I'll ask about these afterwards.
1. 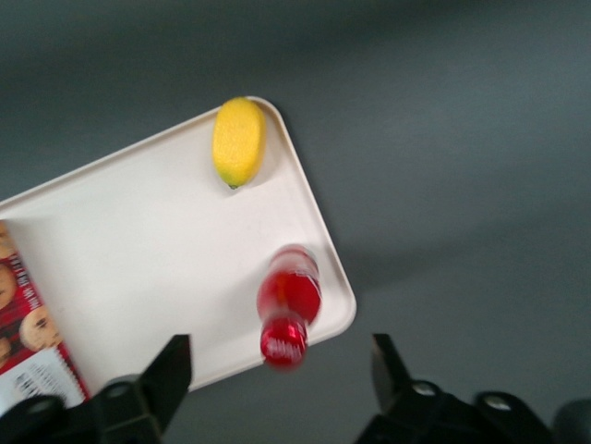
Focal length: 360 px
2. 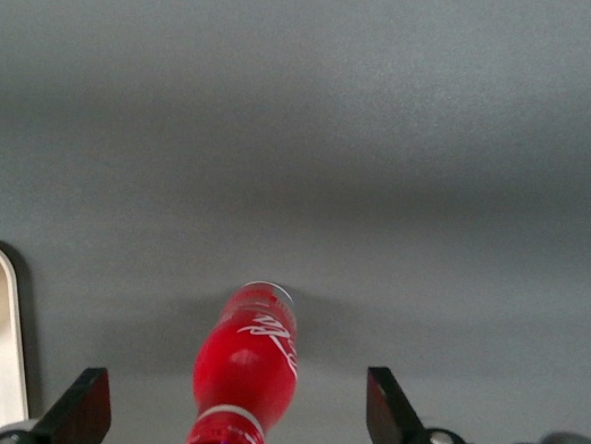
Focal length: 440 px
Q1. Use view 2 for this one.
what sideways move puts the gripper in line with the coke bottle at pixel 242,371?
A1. 0.2cm to the right

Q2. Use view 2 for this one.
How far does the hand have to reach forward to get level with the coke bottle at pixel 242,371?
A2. 2.3cm

